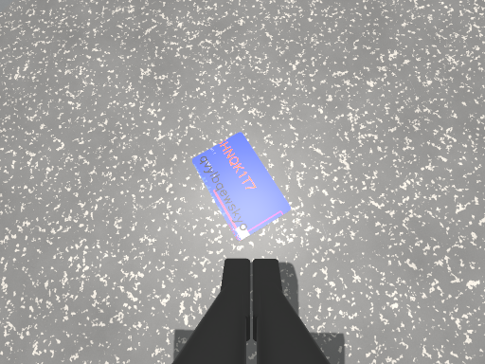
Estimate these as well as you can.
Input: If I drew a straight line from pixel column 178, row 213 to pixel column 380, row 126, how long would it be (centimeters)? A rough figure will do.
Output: 20
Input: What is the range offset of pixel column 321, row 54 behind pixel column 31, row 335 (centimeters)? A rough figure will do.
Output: 5
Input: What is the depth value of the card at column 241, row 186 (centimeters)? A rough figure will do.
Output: 22
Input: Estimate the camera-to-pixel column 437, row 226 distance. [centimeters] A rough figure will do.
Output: 20
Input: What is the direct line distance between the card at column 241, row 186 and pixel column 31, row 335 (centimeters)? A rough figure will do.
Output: 21
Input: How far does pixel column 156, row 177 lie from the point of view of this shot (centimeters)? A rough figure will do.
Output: 22
